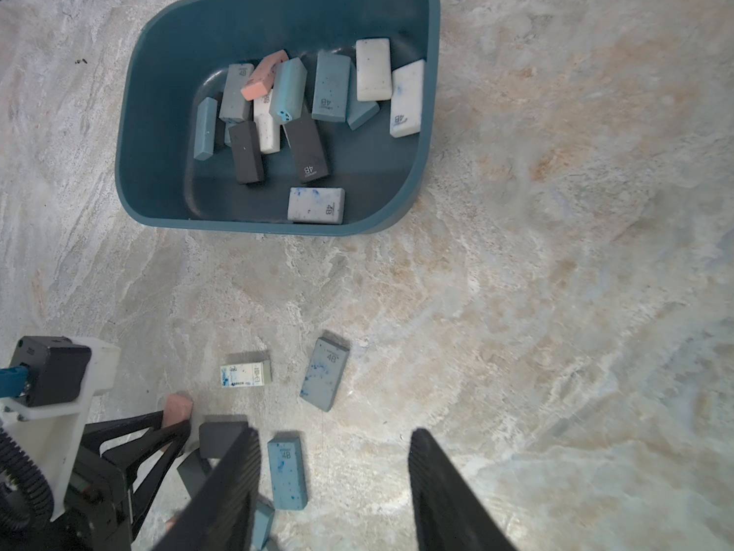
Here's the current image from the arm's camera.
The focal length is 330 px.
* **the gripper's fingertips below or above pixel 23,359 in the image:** Below
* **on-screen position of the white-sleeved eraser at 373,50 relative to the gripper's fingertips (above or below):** Above
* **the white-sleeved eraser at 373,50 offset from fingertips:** Right: 0.02 metres; up: 0.11 metres; forward: 0.22 metres
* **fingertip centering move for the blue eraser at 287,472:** Left: 0.04 metres; down: 0.16 metres
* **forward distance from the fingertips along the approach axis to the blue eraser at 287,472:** 0.09 metres
